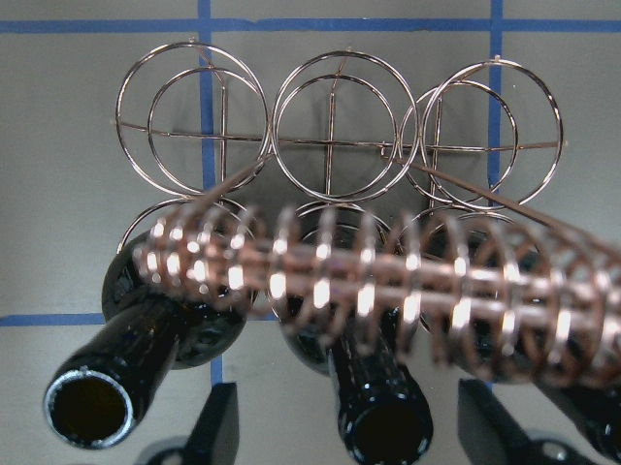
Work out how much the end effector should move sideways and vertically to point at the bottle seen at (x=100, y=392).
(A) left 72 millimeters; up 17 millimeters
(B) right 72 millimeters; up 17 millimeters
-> (A) left 72 millimeters; up 17 millimeters
